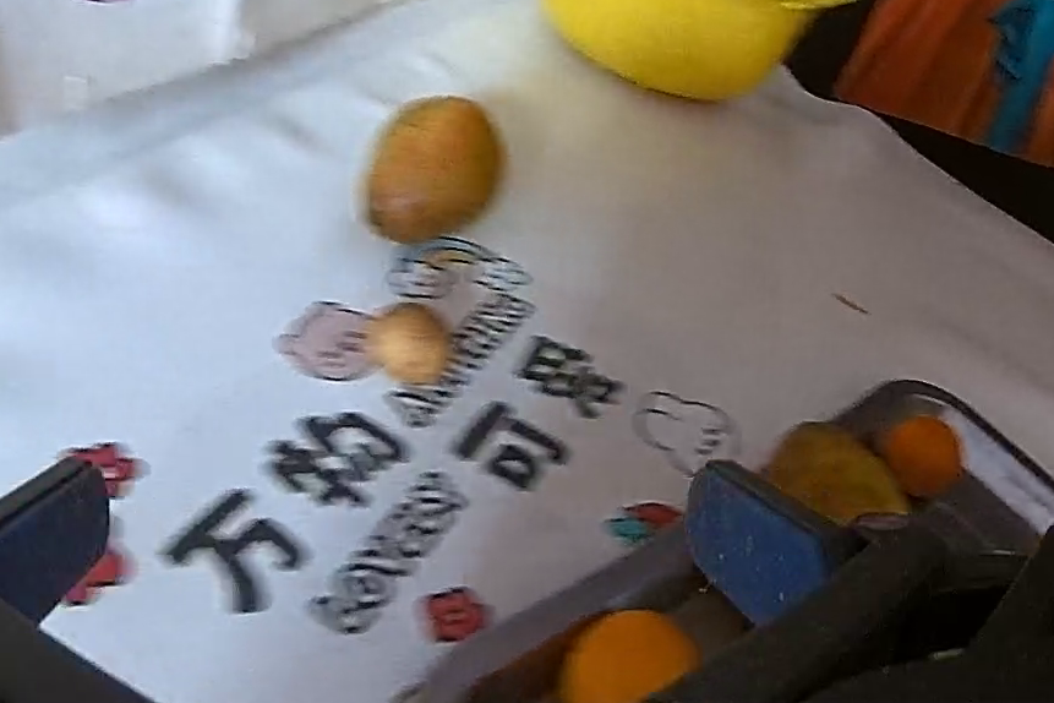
### Which border of the frame, left or right, lies nearest the yellow bowl located at (705, 37)?
right

### If the arm reached for the image centre instead of the yellow bowl located at (705, 37), which way would it be off from the yellow bowl located at (705, 37), left or right?
left

### If air were blown at the cloth located at (766, 257) from the outside inward toward the photo's middle, which way would the cloth located at (766, 257) be pushed, left or right?
left

